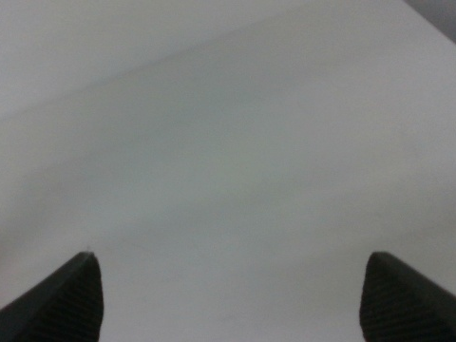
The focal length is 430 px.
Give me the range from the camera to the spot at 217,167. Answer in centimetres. 38.8 centimetres
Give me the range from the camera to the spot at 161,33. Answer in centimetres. 56.6 centimetres
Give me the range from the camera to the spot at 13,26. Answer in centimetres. 53.7 centimetres
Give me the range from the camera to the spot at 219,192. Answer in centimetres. 36.3 centimetres
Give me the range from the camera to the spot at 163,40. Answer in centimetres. 57.2 centimetres
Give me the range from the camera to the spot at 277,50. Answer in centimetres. 51.6 centimetres
